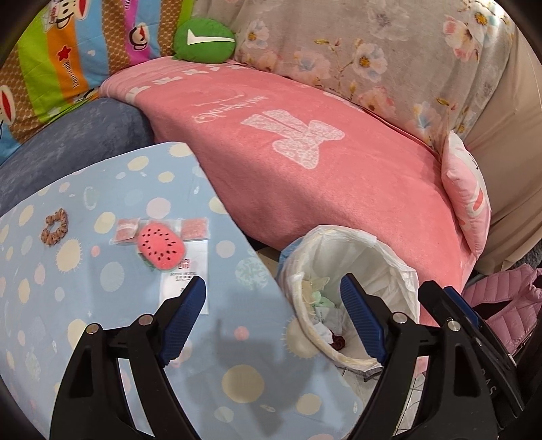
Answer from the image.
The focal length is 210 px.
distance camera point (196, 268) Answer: 0.278 m.
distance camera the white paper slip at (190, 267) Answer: 0.276 m.
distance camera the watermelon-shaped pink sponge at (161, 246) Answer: 0.254 m.
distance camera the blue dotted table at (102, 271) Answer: 0.229 m.
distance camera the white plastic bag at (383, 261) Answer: 0.361 m.
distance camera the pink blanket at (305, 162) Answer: 0.421 m.
